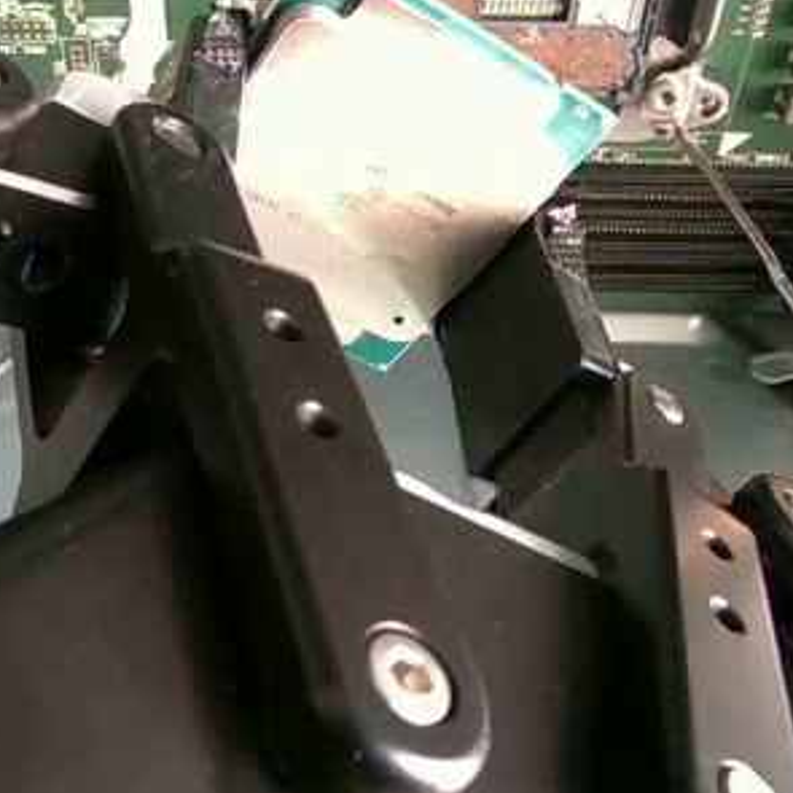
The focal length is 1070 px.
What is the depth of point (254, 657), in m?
0.07
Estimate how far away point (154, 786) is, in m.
0.06
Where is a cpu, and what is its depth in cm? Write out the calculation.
Pixel: (409, 138)
Edge pixels: (266, 35), (498, 247)
Apparent size = sqrt((498 - 266)**2 + (247 - 35)**2) = 314 px
Physical size ~ 4.4 cm
Distance from the camera = focal length * physical size / apparent size = 1070 * 4.4 / 314 = 15.0 cm
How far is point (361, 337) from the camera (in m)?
0.17
